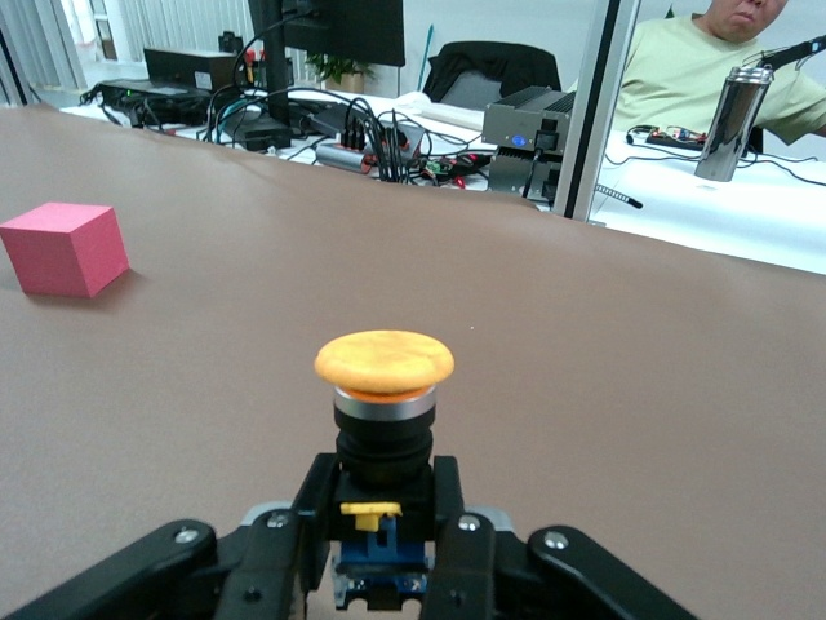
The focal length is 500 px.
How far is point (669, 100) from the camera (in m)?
1.32
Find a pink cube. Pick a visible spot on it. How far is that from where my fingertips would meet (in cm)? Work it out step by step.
Where the fingertips would meet: pixel (385, 504), depth ~ 16.4 cm
Pink cube: pixel (65, 248), depth ~ 38.9 cm
Ahead = object depth - fingertip depth = 38.9 - 16.4 = 22.5 cm
Right of the fingertips ~ -26.6 cm
Down from the fingertips ~ -11.5 cm
Total distance = sqrt(ahead**2 + right**2 + down**2) = sqrt(22.5**2 + (-26.6)**2 + (-11.5)**2) = 36.7 cm
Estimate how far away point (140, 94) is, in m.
1.02
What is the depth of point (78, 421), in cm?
29.6
